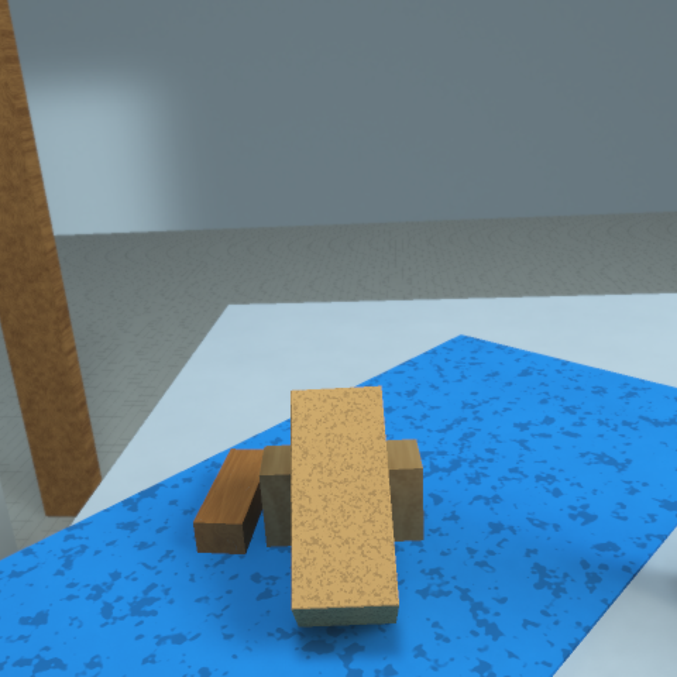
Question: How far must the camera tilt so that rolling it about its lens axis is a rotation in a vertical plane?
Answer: 21°.

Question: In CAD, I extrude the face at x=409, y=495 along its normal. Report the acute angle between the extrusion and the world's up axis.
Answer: 90°.

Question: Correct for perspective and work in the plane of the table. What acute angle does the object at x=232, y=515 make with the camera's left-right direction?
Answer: 83°.

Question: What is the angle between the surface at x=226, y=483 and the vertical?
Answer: 90°.

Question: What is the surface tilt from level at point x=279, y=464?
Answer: 0°.

